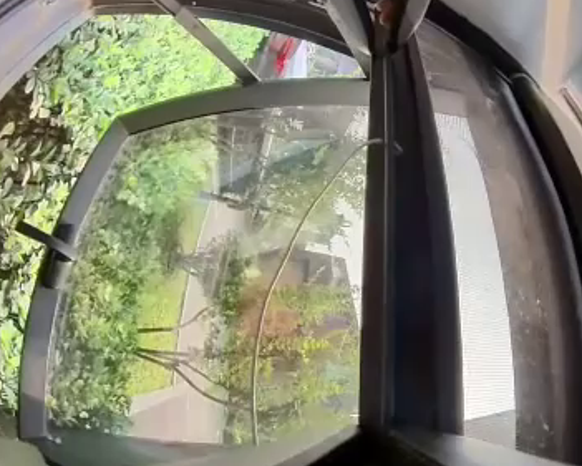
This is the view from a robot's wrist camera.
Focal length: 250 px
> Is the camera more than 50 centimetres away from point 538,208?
No.
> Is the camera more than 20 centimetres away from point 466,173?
Yes.
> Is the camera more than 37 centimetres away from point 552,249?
No.
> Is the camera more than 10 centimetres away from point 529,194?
Yes.
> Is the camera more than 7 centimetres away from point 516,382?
Yes.
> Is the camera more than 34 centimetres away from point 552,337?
No.
